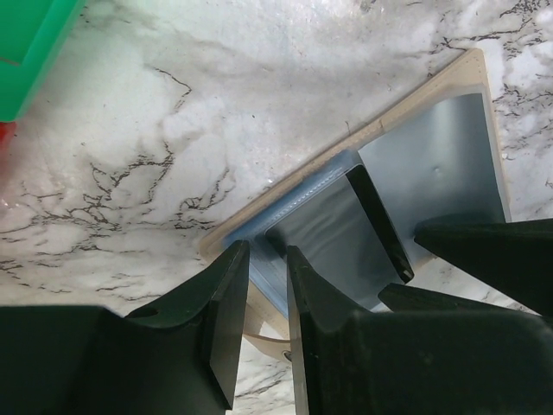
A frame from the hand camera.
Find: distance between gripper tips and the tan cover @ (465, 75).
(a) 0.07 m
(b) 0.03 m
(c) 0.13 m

(c)

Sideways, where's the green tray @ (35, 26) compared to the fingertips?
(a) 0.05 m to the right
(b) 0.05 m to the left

(b)

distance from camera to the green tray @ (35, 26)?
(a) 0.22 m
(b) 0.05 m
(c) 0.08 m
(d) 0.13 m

(c)

